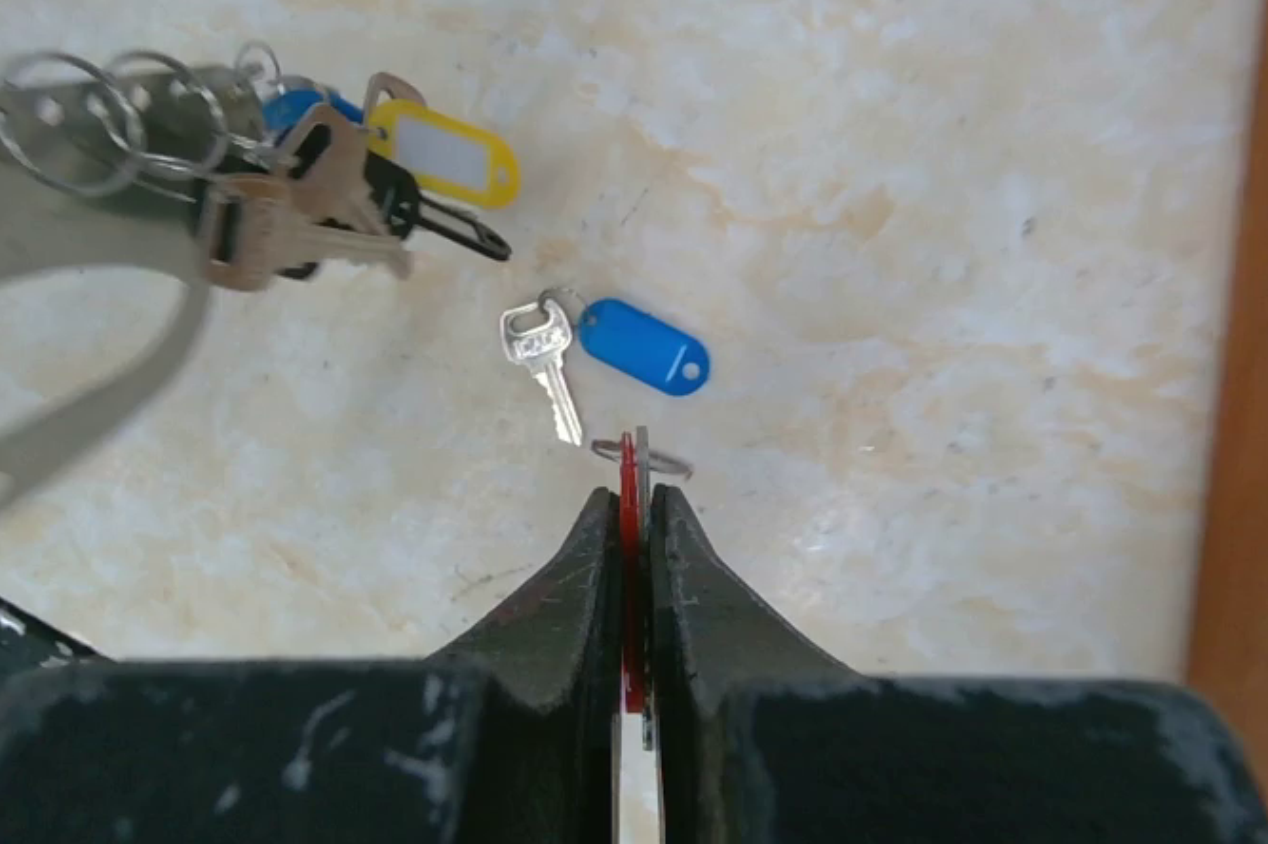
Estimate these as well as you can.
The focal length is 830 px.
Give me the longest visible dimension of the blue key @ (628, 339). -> Looks like 0.049 metres.
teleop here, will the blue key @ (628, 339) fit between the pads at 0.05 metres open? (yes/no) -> yes
